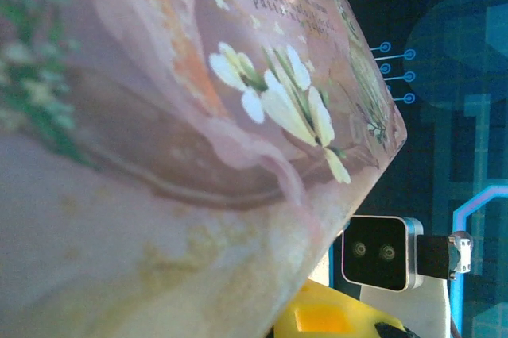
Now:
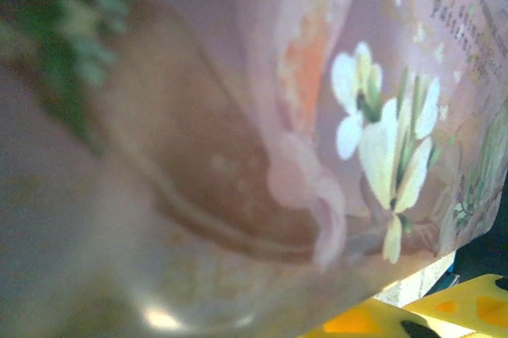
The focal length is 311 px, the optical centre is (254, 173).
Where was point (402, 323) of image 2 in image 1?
on the gripper
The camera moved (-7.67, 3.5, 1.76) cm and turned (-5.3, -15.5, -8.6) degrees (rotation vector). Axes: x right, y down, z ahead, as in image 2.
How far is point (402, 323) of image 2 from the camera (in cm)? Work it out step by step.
Match in image 1: it moves with the camera, so can't triangulate
Depth ~ 6.1 cm
